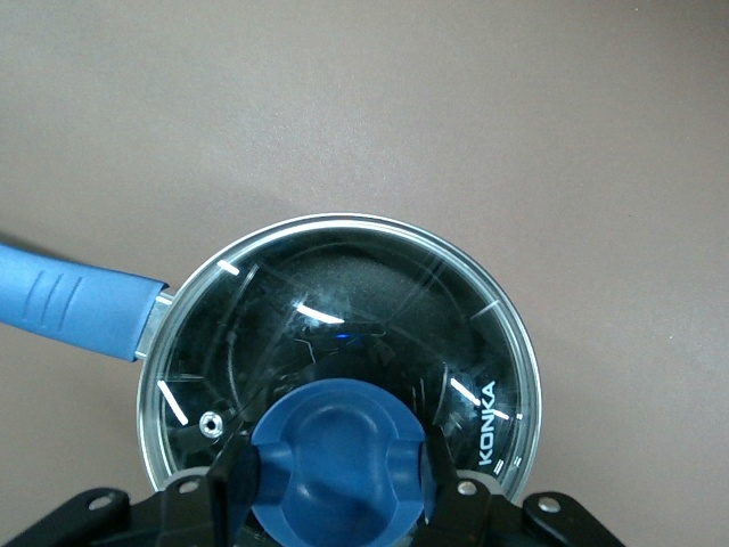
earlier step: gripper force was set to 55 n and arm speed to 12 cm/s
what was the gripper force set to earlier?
55 n
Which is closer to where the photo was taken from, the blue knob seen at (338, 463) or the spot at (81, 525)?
Comparing how far the blue knob seen at (338, 463) and the spot at (81, 525) are from the camera, the nearer is the spot at (81, 525).
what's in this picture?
a dark pan with a clear glass lid and a blue handle sits on a plain grayish-brown surface, with black gripper fingers on either side of the lid's knob.
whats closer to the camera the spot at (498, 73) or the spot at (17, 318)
Of the spot at (498, 73) and the spot at (17, 318), the camera is closer to the spot at (17, 318).
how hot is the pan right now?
can't tell its temperature from a photo.
